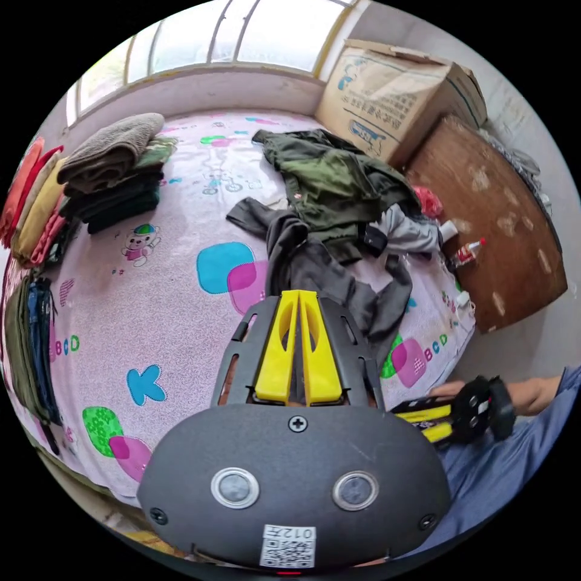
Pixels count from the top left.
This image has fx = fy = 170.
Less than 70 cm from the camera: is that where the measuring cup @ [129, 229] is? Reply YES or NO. Not in the image
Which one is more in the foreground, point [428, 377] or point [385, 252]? Point [428, 377]
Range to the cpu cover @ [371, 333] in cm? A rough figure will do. Not in view
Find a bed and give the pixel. [150, 302]
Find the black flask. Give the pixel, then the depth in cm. Can't see any black flask
